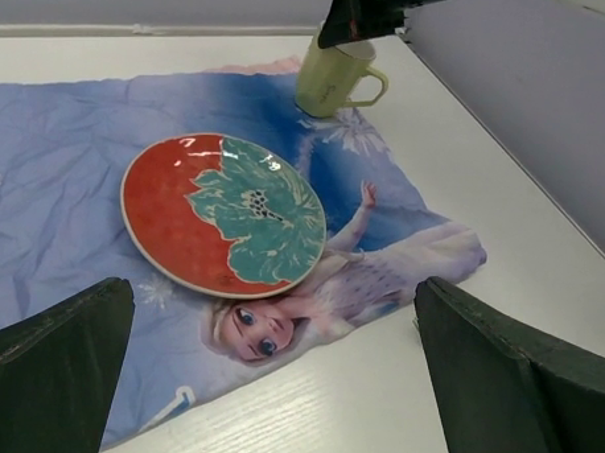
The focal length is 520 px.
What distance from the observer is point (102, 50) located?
0.65m

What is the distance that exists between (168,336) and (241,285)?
3.24 inches

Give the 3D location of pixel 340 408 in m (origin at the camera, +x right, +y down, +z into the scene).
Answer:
(0.033, 0.162, 0.460)

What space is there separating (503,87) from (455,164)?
0.23 metres

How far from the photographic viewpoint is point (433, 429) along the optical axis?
1.579 feet

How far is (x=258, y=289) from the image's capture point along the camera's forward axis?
0.48 metres

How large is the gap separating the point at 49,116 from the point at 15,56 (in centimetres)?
11.4

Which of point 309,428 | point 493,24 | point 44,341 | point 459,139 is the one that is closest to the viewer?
point 44,341

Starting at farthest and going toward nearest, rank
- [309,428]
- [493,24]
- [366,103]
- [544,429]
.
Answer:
[493,24], [366,103], [309,428], [544,429]

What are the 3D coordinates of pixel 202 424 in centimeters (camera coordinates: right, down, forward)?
(-7.9, 15.8, 40.9)

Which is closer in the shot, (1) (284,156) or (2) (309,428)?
(2) (309,428)

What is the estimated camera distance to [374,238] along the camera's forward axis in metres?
0.60

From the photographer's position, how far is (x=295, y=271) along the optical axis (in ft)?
1.69

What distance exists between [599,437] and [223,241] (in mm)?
471

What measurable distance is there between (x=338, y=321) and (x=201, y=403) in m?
0.15

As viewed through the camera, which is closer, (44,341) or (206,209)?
(44,341)

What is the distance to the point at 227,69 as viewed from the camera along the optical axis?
71.1cm

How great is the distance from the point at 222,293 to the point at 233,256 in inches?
2.16

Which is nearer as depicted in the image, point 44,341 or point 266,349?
point 44,341

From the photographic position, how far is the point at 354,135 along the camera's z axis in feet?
2.34

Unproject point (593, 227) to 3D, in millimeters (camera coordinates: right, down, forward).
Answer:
(461, 2, 820)

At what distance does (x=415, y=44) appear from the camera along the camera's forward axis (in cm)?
102.9

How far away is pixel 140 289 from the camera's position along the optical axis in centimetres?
45.6
